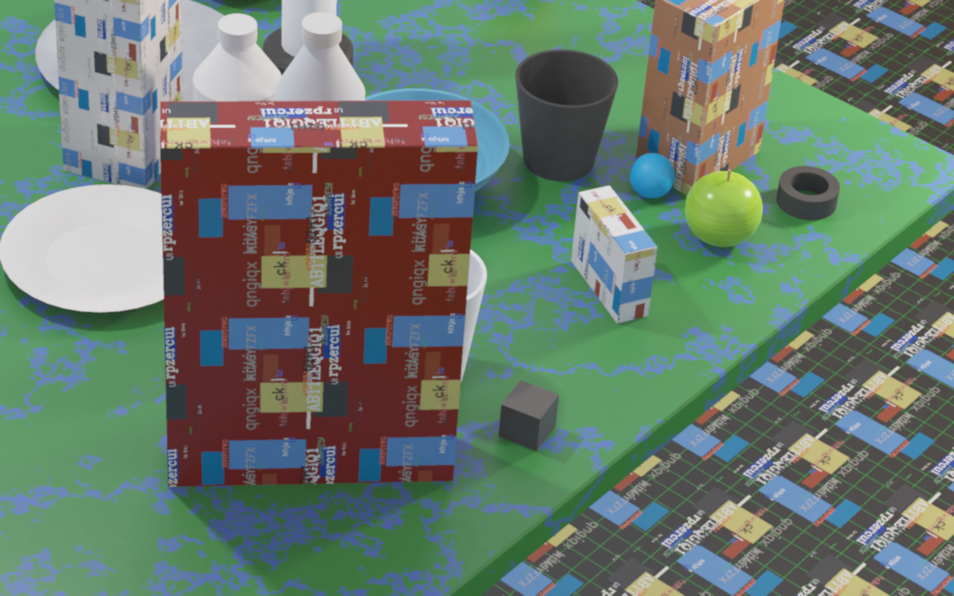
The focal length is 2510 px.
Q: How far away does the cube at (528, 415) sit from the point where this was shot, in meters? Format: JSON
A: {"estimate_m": 1.8}
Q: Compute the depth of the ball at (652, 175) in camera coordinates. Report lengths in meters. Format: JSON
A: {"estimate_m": 2.1}
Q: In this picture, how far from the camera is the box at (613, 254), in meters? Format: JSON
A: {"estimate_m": 1.9}
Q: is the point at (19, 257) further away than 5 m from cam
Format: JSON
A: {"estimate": false}
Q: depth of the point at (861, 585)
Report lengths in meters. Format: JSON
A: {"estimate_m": 2.7}
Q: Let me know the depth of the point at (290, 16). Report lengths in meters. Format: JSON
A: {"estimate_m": 2.1}
